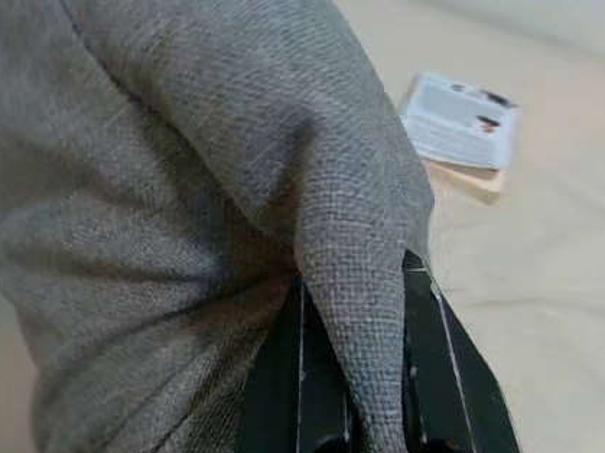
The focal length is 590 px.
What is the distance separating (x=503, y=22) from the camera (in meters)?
0.907

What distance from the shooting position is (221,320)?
0.114 metres

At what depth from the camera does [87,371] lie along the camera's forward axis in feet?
0.419

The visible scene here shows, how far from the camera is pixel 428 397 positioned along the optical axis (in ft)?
0.225

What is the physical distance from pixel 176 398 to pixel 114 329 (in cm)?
2.5

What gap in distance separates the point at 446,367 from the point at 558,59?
3.025 feet

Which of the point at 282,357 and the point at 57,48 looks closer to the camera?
the point at 282,357

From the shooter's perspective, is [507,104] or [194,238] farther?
[507,104]

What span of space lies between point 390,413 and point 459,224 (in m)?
0.565

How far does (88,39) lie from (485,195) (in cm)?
58.1

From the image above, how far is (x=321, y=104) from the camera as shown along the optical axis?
0.282 ft

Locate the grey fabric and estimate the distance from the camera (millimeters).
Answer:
(172,170), 111 millimeters

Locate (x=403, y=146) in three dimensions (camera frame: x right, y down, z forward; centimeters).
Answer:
(2.0, -1.6, 11.2)

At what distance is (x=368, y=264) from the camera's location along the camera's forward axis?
0.073m

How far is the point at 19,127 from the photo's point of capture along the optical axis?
0.132 m

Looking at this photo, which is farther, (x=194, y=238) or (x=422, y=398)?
(x=194, y=238)

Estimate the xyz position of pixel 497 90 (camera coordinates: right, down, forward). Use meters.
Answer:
(0.268, -0.188, 0.789)

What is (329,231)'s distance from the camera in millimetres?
74
